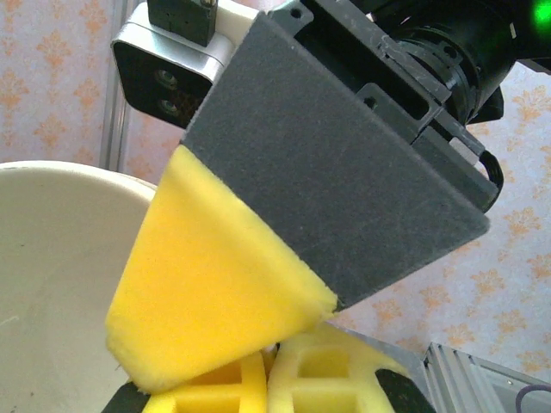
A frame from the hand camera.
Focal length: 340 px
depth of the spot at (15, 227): 10.6 cm
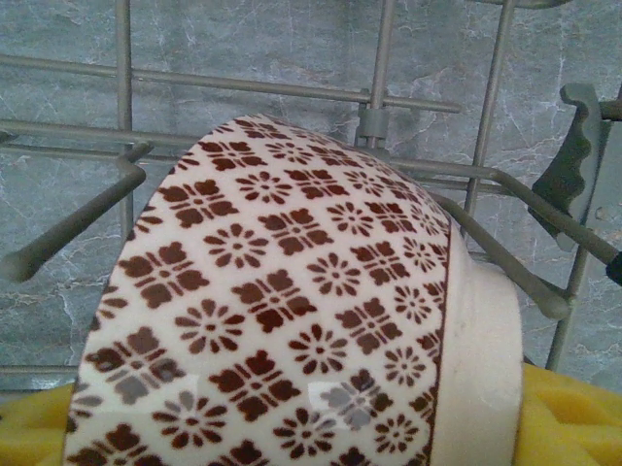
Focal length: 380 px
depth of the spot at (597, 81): 18.6 cm
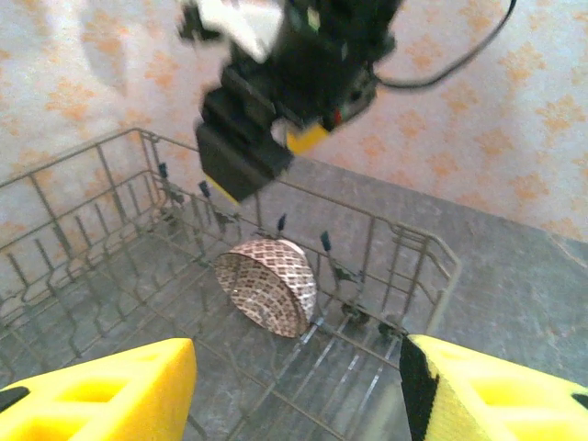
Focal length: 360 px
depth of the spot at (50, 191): 46.1 cm
